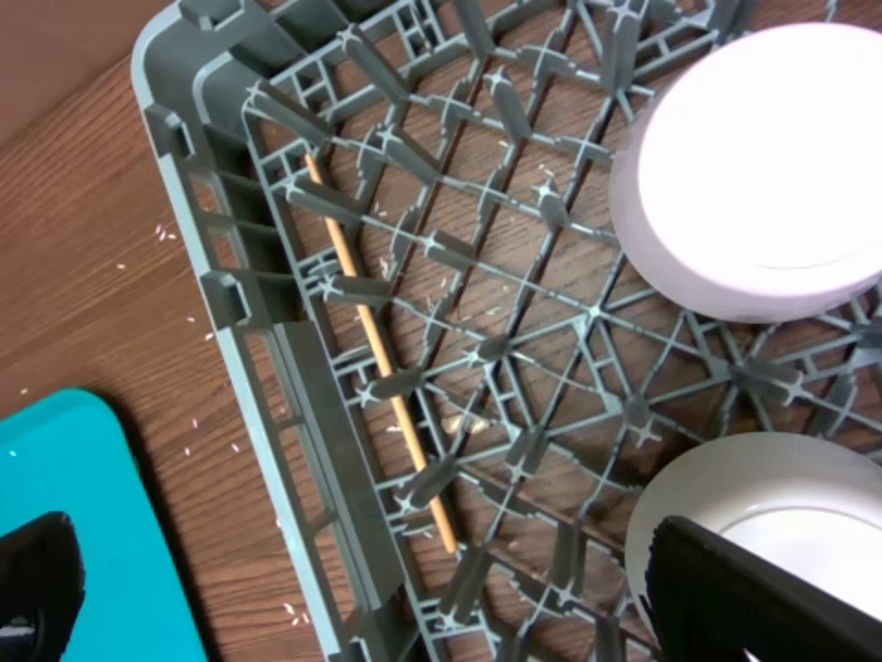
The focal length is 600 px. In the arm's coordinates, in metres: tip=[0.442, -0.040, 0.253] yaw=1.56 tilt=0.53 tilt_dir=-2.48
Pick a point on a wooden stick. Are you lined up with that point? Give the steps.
Wooden stick: at (313, 164)
Spot straight below the gripper: (520, 386)
Error right in the picture ≈ -0.120 m
Error up in the picture ≈ 0.128 m
Picture right, in the arm's axes = (cos(yaw), sin(yaw)) = (cos(1.56), sin(1.56)) = (0.011, 1.000)
Picture up, in the arm's axes = (-sin(yaw), cos(yaw)) = (-1.000, 0.011)
Move = error right × picture right + error up × picture up = -0.120 × (0.011, 1.000) + 0.128 × (-1.000, 0.011) = (-0.129, -0.119) m
Target = tip + move = (0.442, -0.040) + (-0.129, -0.119) = (0.313, -0.159) m
Distance to move = √((-0.129)² + (-0.119)²) = 0.176 m
Lined up (within 0.02 m)? 0.176 ≥ 0.02, so no
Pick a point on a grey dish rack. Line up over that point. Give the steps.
Grey dish rack: at (320, 431)
Spot straight below the gripper: (520, 386)
Error right in the picture ≈ -0.103 m
Error up in the picture ≈ -0.025 m
Picture right, in the arm's axes = (cos(yaw), sin(yaw)) = (cos(1.56), sin(1.56)) = (0.011, 1.000)
Picture up, in the arm's axes = (-sin(yaw), cos(yaw)) = (-1.000, 0.011)
Move = error right × picture right + error up × picture up = -0.103 × (0.011, 1.000) + (-0.025) × (-1.000, 0.011) = (0.024, -0.103) m
Target = tip + move = (0.442, -0.040) + (0.024, -0.103) = (0.466, -0.143) m
Distance to move = √(0.024² + (-0.103)²) = 0.106 m
Lined up already (within 0.02 m)? 0.106 ≥ 0.02, so no
